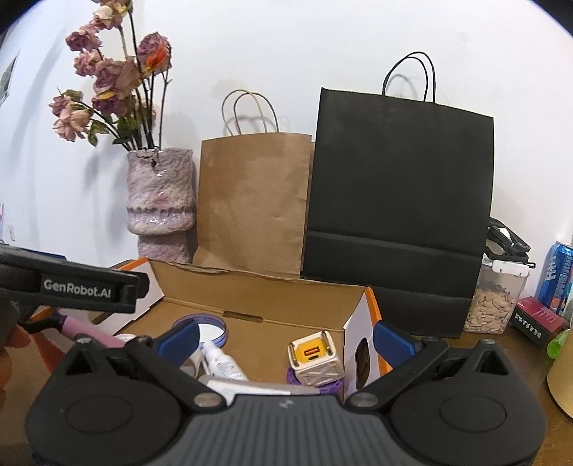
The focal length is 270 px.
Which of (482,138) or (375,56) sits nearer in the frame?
(482,138)

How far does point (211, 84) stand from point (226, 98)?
5.7cm

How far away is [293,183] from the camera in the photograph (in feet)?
1.257

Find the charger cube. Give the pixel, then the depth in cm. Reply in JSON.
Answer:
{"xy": [315, 360], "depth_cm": 20.2}

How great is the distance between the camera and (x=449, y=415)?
0.144ft

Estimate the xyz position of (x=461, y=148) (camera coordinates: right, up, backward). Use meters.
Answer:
(0.222, 0.142, -0.266)

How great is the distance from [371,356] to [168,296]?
0.306m

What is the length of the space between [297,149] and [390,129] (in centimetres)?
14.2

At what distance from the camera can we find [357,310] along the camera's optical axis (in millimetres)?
319

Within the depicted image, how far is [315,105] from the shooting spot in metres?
0.395

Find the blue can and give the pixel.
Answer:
(557, 275)

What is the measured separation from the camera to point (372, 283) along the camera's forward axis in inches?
13.43

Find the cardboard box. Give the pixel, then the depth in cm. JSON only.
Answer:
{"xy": [257, 290], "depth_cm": 34.7}

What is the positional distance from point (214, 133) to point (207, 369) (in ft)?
1.351

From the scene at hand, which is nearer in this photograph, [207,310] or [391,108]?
[391,108]

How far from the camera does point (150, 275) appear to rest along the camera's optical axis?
0.360 metres

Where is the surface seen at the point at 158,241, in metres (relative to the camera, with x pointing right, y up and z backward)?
(-0.225, 0.030, -0.423)

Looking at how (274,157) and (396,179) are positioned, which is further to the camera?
(274,157)

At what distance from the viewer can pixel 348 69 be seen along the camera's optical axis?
1.178 ft

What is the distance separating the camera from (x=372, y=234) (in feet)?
1.074
